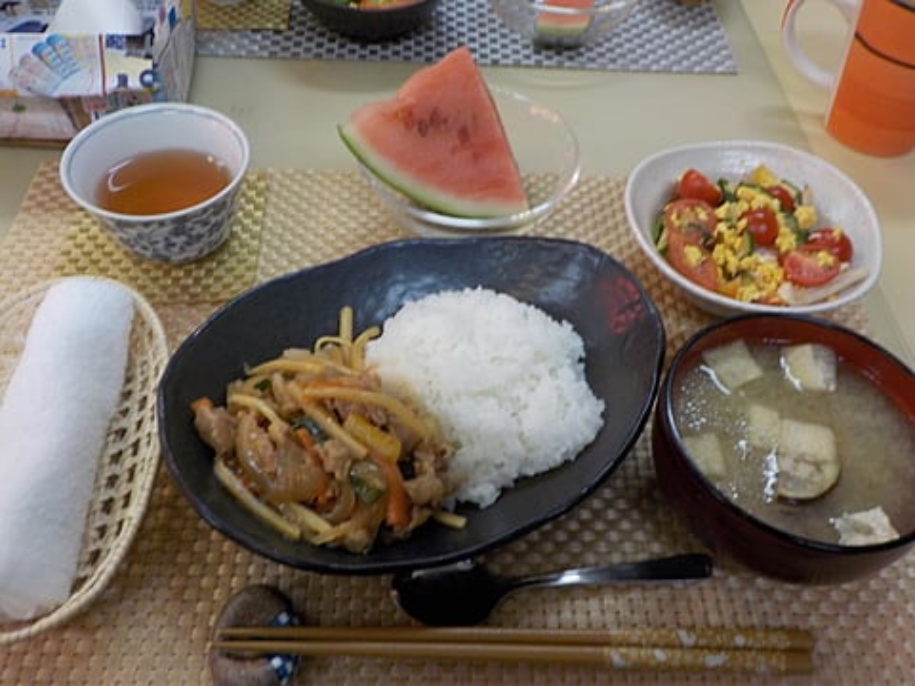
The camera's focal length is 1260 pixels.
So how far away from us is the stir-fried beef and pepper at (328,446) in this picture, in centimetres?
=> 51.0
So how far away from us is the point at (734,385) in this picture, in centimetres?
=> 54.1
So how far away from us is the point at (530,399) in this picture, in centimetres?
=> 55.0
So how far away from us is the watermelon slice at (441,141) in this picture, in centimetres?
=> 66.5
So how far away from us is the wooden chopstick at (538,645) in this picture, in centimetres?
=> 48.7
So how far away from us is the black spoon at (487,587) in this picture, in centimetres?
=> 50.4
